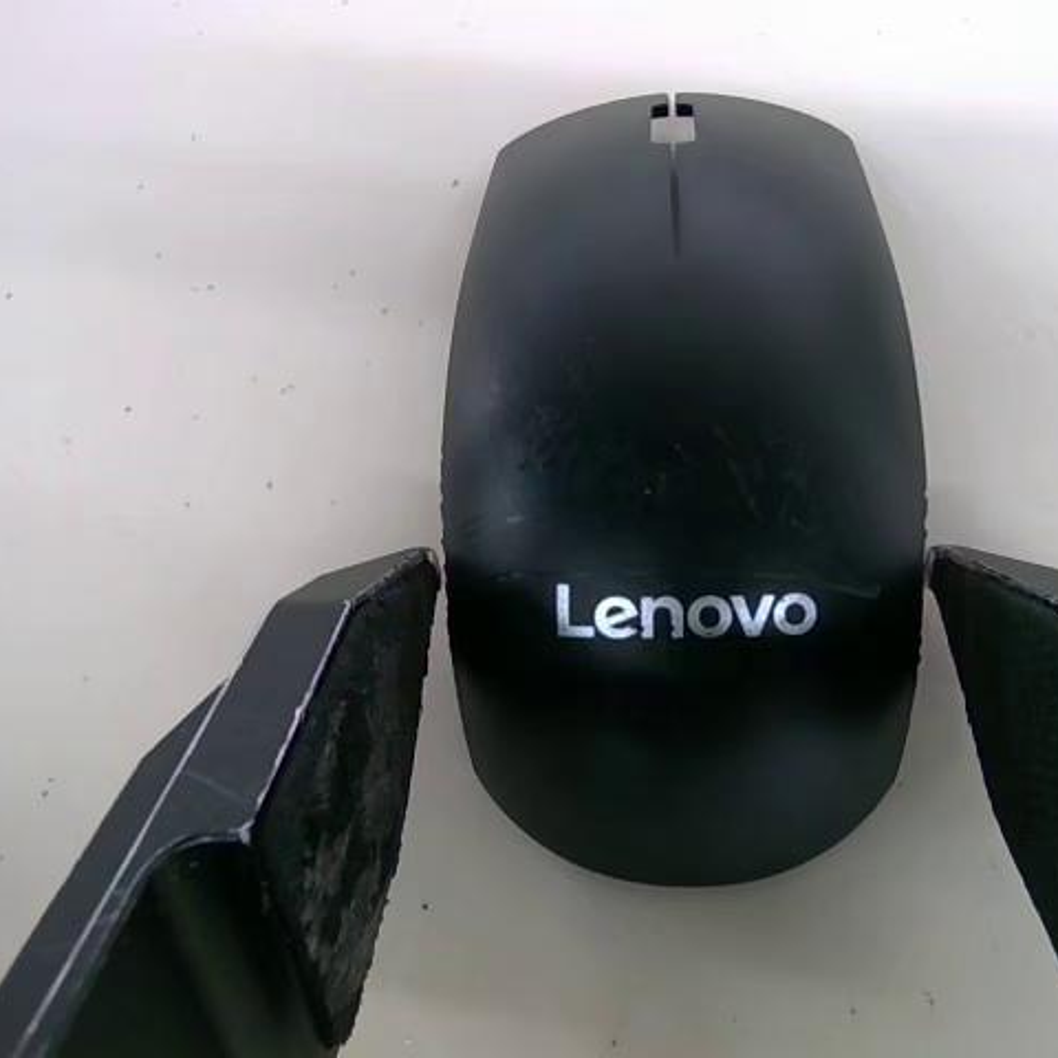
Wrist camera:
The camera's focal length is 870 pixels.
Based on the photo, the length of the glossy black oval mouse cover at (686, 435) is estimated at 0.098m.
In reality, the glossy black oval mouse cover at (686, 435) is 0.055m wide.
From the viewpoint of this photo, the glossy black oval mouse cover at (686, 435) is 0.091m away.
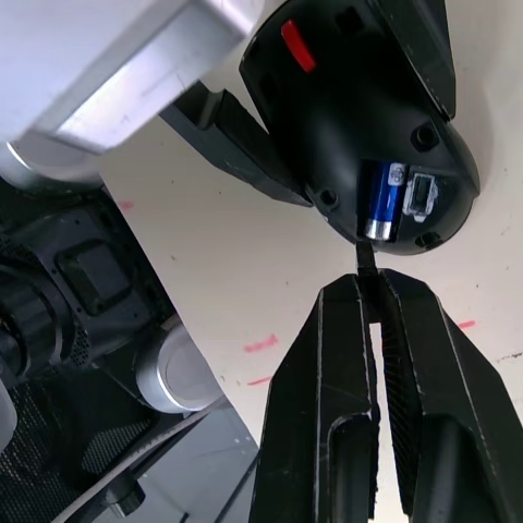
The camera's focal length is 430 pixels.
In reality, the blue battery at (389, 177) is 0.010m wide.
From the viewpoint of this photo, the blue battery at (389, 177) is 0.142m away.
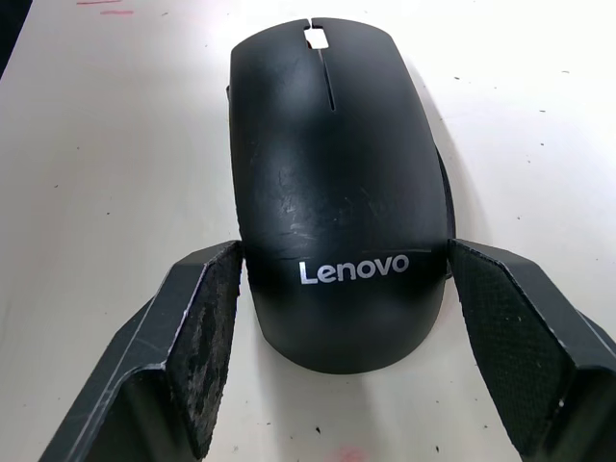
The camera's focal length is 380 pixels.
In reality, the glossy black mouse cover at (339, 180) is 0.062m wide.
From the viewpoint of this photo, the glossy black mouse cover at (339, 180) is 0.100m away.
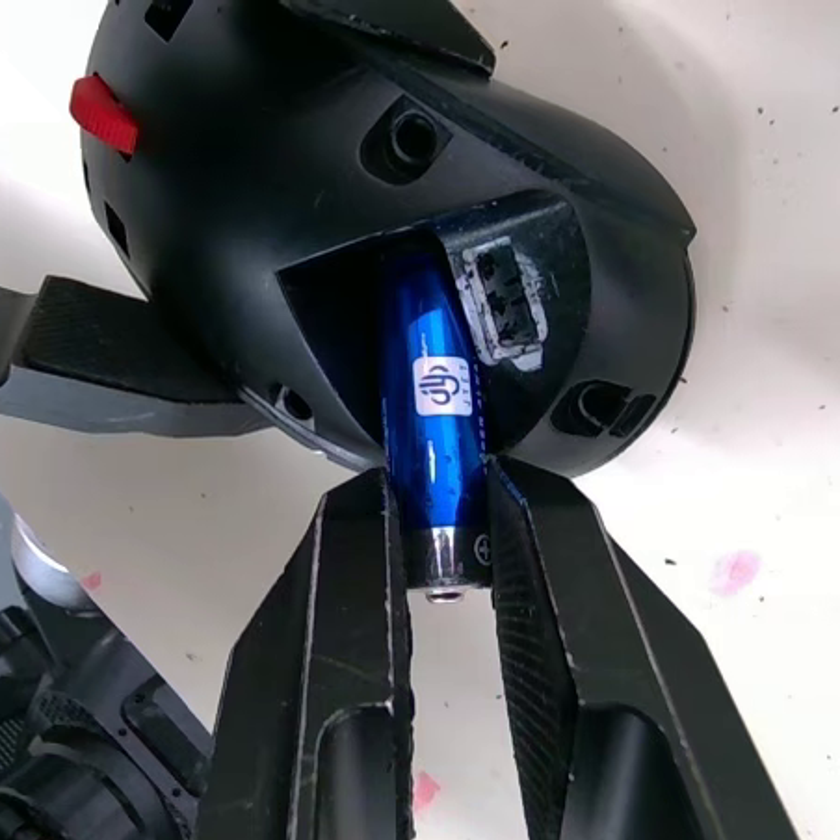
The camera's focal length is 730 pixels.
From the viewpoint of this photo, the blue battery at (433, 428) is 0.097m away.
